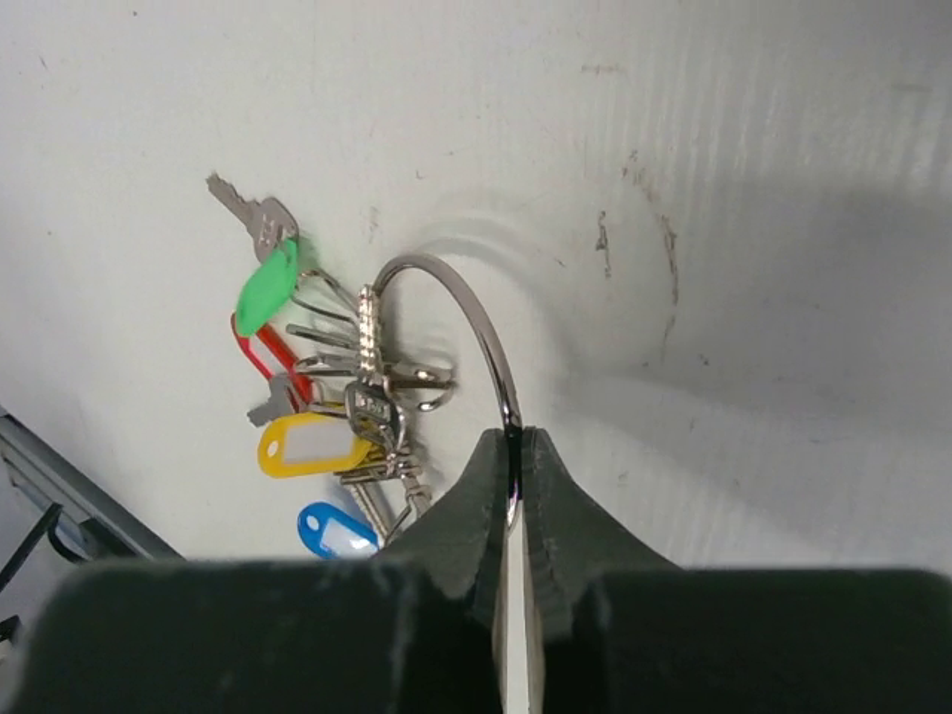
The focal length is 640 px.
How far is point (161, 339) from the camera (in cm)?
31.1
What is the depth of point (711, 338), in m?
0.138
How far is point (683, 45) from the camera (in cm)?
12.3
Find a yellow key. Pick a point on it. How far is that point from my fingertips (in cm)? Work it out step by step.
Where the fingertips would meet: pixel (517, 439), depth ≈ 14.9 cm
Yellow key: pixel (310, 442), depth ≈ 20.3 cm
Ahead = object depth - fingertip depth = 20.3 - 14.9 = 5.4 cm
Right of the fingertips ≈ -6.6 cm
Down from the fingertips ≈ 0.7 cm
Distance = sqrt(ahead^2 + right^2 + down^2) = sqrt(5.4^2 + (-6.6)^2 + 0.7^2) = 8.6 cm
